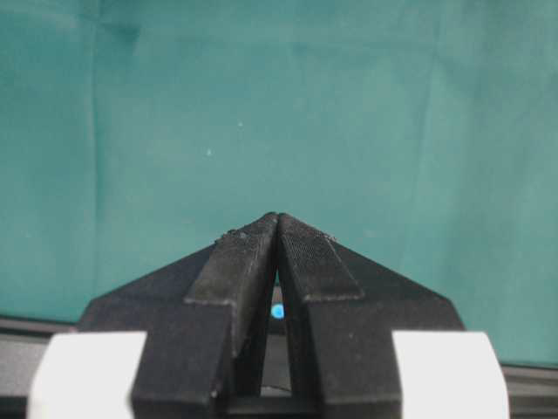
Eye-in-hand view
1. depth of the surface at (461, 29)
Approximately 401 mm.
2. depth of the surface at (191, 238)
Approximately 437 mm.
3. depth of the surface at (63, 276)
Approximately 445 mm.
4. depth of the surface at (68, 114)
Approximately 416 mm.
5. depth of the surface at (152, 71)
Approximately 409 mm.
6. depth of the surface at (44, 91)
Approximately 412 mm.
